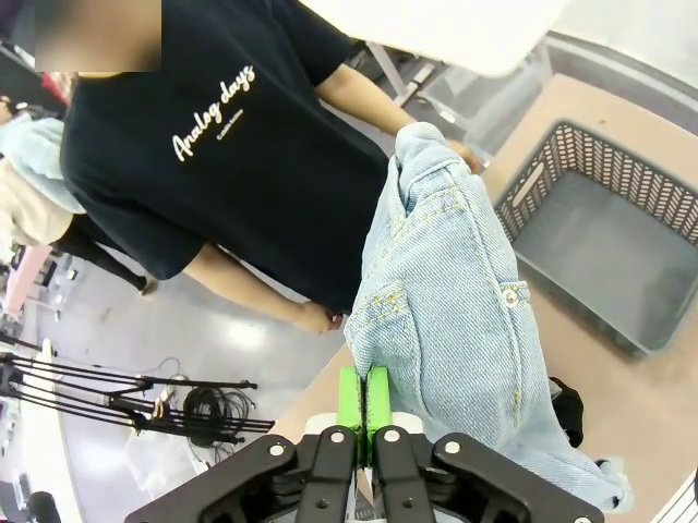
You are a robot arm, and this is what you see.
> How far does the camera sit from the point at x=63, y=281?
3782 millimeters.
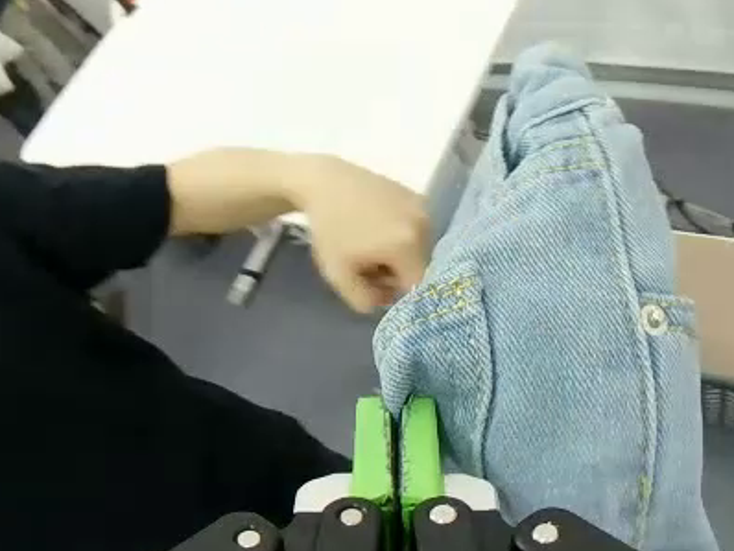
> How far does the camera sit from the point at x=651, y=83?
1760 millimeters.
